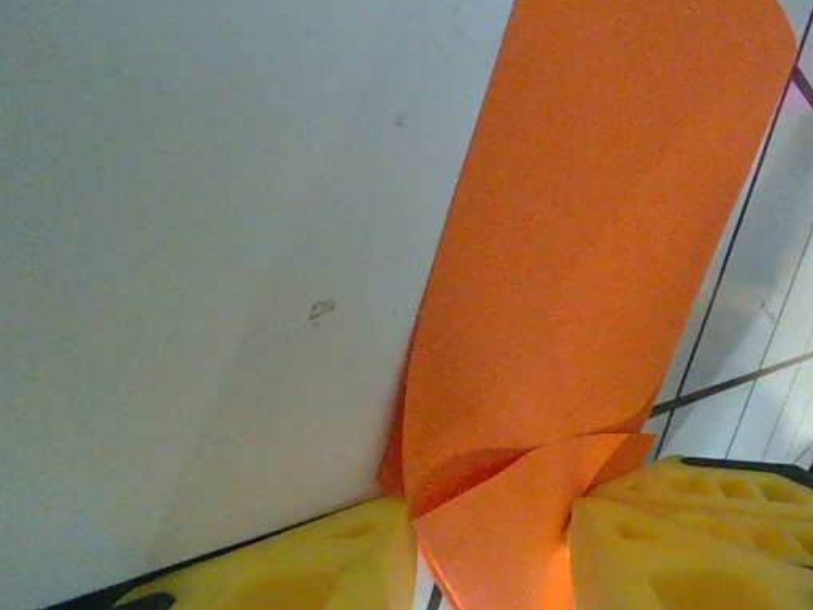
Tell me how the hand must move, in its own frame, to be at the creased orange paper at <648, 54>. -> Right 27 mm / up 62 mm / forward 46 mm.
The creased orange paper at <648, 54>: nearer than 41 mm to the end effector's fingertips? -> No.
